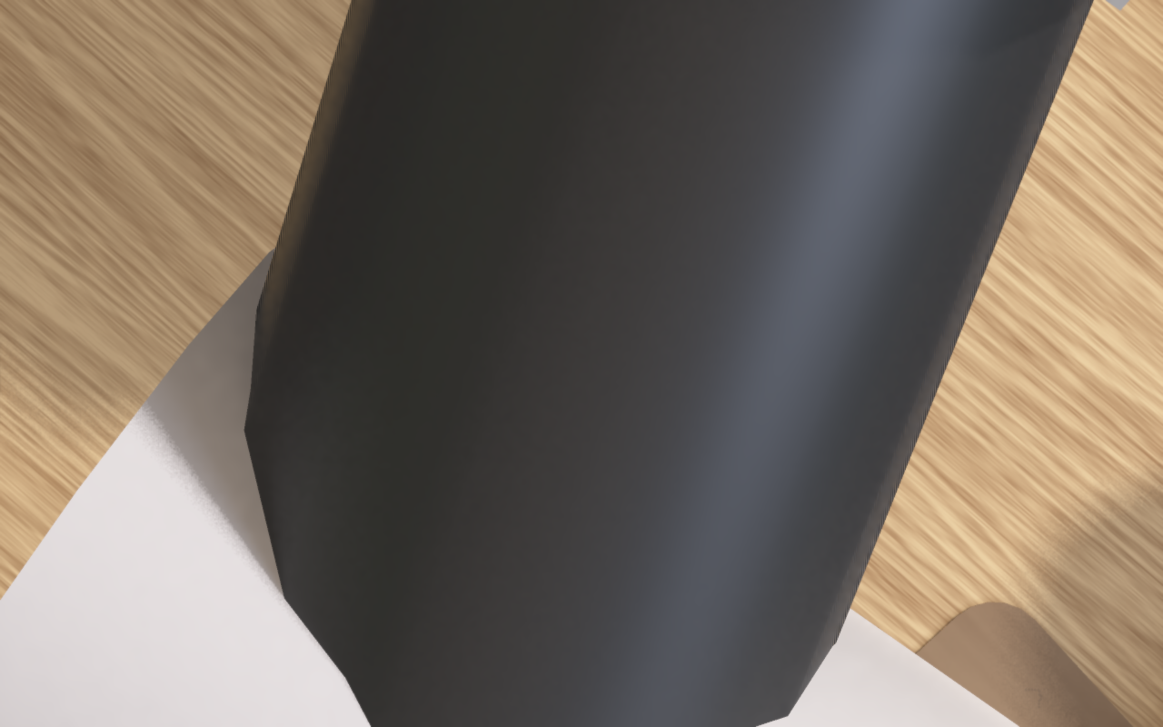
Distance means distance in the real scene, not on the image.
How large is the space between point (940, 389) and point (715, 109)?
1.645 feet

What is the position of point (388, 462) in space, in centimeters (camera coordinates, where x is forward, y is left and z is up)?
(49.2, 2.2, -1.1)

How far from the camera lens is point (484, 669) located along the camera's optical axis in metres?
0.498

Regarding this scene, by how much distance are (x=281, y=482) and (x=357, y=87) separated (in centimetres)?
4.9

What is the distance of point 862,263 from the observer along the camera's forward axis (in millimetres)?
475

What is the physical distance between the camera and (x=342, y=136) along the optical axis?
1.615 ft

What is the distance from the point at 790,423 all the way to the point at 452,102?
5.3cm

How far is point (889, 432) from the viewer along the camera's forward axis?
1.637 ft

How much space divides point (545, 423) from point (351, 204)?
3.5 centimetres

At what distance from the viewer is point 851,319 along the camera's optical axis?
479 mm

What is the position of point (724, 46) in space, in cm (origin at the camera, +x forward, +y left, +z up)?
(45.8, -1.5, 3.4)

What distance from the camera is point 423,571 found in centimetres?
49.4

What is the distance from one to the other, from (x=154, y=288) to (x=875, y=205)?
1.651 ft

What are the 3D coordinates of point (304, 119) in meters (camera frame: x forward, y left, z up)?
(0.958, 0.062, 0.054)

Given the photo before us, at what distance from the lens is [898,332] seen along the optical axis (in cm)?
48.8

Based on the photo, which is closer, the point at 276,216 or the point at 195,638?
the point at 195,638

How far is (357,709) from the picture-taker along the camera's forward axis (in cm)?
50.5

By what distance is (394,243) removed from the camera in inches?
19.04

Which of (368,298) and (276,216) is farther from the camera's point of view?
(276,216)

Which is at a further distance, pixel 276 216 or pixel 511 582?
pixel 276 216
